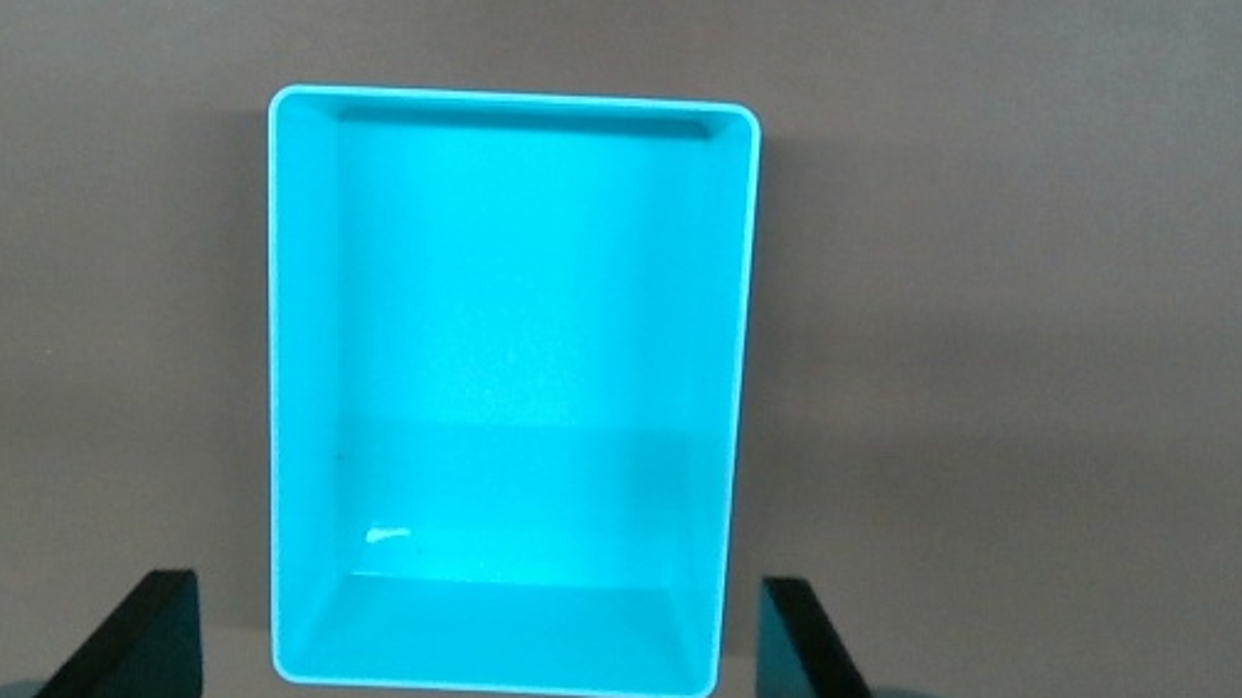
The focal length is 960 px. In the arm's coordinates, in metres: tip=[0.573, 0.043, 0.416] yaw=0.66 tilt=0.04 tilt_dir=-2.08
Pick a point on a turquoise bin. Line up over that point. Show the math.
Turquoise bin: at (508, 272)
Spot straight below the gripper: (549, 263)
Offset right in the picture ≈ -0.024 m
Offset up in the picture ≈ -0.005 m
Picture right, in the arm's axes = (cos(yaw), sin(yaw)) = (cos(0.66), sin(0.66)) = (0.790, 0.613)
Picture up, in the arm's axes = (-sin(yaw), cos(yaw)) = (-0.613, 0.790)
Move = offset right × picture right + offset up × picture up = -0.024 × (0.790, 0.613) + (-0.005) × (-0.613, 0.790) = (-0.016, -0.019) m
Goal = tip + move = (0.573, 0.043) + (-0.016, -0.019) = (0.557, 0.024) m
Distance to move = √((-0.016)² + (-0.019)²) = 0.025 m
Lined up to begin with (within 0.02 m)? 0.025 ≥ 0.02, so no
